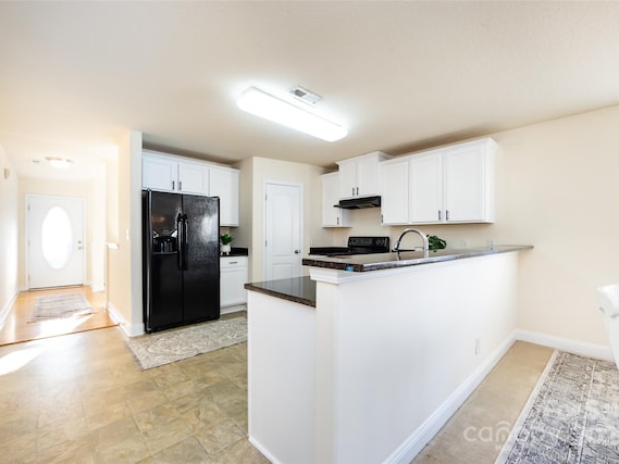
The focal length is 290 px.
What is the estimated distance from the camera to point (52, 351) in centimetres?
294

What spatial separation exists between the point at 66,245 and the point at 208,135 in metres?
5.28

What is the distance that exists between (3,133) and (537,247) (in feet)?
20.5

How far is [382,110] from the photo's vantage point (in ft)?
9.17

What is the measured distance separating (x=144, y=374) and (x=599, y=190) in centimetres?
451

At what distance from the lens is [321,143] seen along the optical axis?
390 centimetres

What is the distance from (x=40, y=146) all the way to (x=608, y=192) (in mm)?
6651

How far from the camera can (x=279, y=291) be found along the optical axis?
148cm

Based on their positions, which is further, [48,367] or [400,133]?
[400,133]

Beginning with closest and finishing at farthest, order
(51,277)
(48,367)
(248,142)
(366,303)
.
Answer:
(366,303) < (48,367) < (248,142) < (51,277)

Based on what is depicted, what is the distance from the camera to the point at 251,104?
2349 mm

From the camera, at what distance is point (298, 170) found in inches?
198

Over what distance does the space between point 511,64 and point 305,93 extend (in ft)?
4.90

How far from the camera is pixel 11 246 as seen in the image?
481 centimetres

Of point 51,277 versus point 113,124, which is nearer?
point 113,124

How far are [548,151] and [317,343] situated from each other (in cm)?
336

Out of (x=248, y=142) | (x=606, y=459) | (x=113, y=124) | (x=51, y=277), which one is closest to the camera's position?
(x=606, y=459)

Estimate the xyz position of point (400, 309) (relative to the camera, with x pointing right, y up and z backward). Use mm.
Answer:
(472, -399, -1507)

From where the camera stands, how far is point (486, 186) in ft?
10.7

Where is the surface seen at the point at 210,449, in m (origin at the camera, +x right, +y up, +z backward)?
(-0.56, -1.23, -1.65)

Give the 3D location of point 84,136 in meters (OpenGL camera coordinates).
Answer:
(-2.73, 1.16, -3.52)

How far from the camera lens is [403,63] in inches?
79.7
